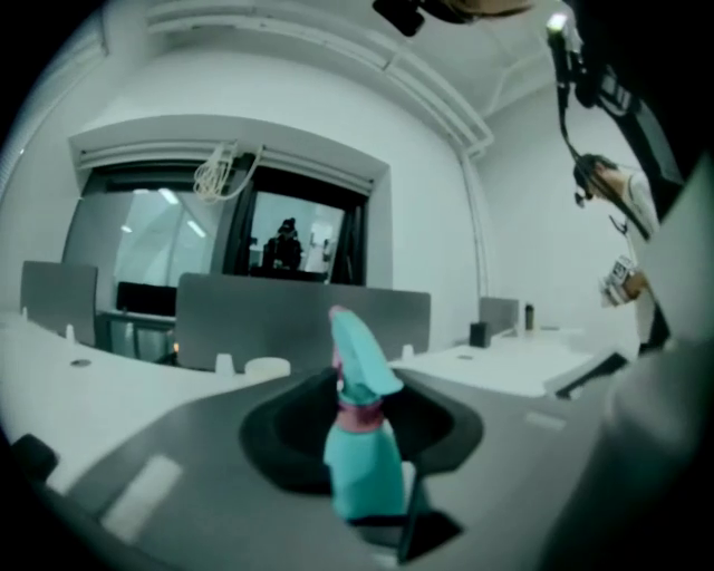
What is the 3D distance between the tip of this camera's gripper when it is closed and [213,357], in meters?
0.437

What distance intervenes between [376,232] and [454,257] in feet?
2.078

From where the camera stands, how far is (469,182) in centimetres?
146.0

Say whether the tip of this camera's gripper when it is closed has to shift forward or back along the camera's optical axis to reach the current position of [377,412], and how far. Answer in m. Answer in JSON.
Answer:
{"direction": "back", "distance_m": 0.020}

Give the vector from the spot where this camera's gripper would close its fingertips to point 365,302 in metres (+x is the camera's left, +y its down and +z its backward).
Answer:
(-0.012, -0.002, -0.387)

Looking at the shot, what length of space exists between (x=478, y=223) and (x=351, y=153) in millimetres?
1347

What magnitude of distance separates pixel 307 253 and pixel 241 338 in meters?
0.889

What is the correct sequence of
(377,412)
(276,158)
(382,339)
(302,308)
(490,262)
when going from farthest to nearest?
(490,262)
(276,158)
(382,339)
(302,308)
(377,412)

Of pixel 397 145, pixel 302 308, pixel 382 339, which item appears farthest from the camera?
pixel 397 145

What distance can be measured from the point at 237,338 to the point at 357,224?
0.934m

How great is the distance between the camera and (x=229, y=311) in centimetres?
34.3

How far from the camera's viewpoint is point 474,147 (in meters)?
1.397

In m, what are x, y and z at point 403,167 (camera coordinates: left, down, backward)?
(-0.290, -0.769, -0.944)

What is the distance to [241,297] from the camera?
35.8 cm

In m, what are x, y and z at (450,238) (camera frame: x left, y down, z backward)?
(-0.674, -0.351, -1.124)

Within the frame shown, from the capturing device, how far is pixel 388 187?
0.876 m

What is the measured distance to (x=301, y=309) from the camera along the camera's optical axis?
41.9 centimetres

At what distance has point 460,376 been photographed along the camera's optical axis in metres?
0.400

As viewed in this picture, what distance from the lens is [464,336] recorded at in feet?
3.707

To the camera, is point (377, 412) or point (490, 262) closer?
point (377, 412)

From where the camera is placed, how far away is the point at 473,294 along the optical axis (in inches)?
49.49

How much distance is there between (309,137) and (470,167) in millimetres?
1786

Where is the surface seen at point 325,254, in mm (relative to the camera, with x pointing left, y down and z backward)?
(250, -230, -1228)

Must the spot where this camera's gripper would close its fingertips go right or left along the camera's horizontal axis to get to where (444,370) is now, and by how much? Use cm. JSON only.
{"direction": "right", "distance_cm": 25.6}

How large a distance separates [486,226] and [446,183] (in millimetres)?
636

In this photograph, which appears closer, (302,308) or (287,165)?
(302,308)

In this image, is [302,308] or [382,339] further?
[382,339]
